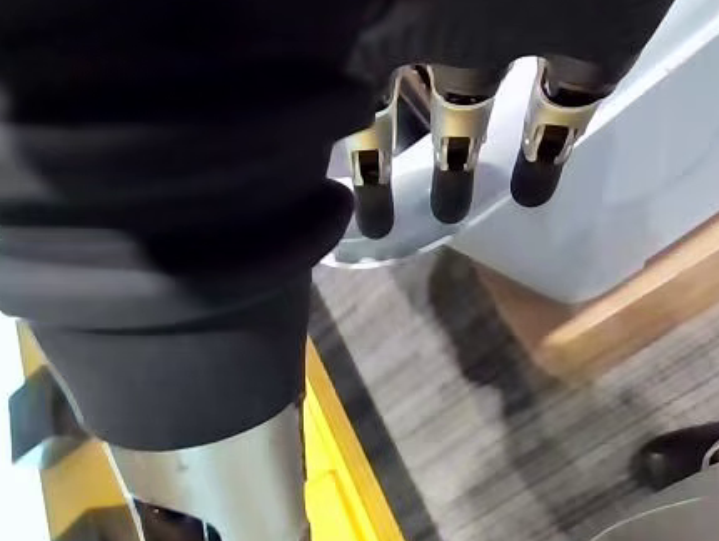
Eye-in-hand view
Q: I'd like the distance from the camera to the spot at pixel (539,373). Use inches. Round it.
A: about 23 inches
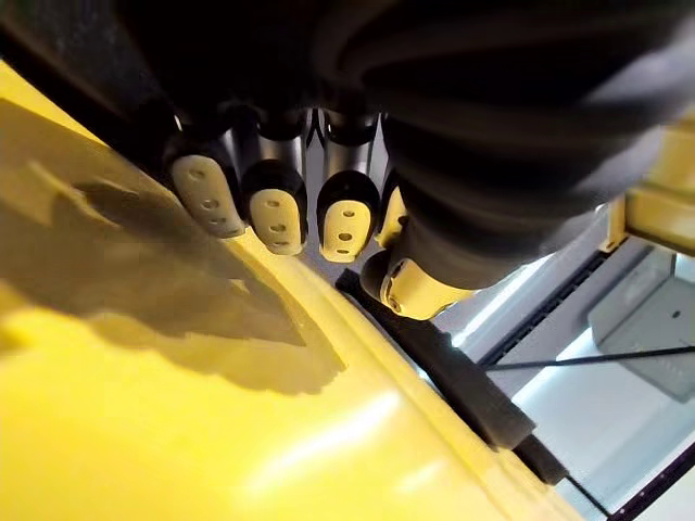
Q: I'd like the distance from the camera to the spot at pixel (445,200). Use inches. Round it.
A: about 2 inches
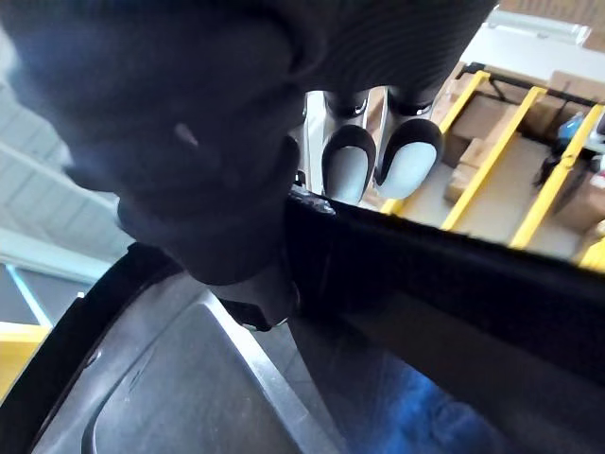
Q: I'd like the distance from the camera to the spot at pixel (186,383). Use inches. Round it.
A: about 5 inches
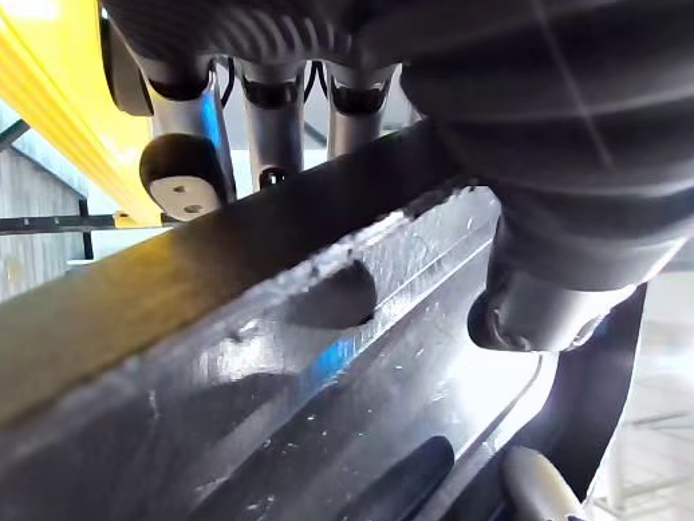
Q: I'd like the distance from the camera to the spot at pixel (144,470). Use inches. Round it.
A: about 3 inches
